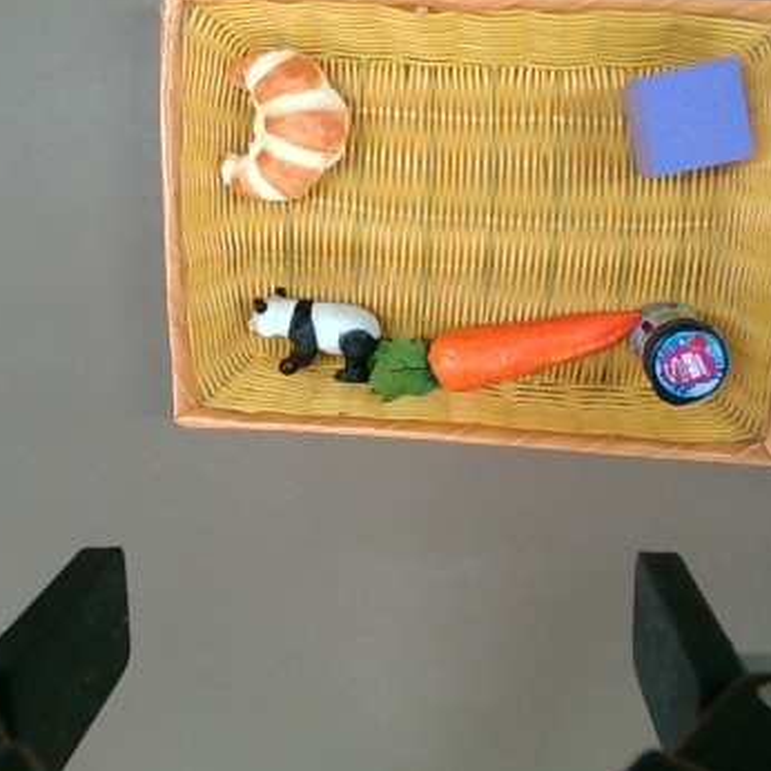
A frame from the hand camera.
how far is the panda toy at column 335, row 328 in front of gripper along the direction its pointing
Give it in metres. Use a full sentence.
The remaining forward travel before the fingers are even with the panda toy at column 335, row 328 is 0.419 m.
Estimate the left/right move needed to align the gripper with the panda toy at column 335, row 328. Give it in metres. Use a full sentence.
Laterally, the panda toy at column 335, row 328 lies away from the gripper tips by 0.058 m to the left.
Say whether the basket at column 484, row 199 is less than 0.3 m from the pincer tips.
No
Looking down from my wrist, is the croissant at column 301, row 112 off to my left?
Yes
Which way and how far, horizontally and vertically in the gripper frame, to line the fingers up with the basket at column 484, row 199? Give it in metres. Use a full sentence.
The gripper should go 0.044 m to the right and 0.077 m up.
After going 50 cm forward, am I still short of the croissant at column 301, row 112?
No
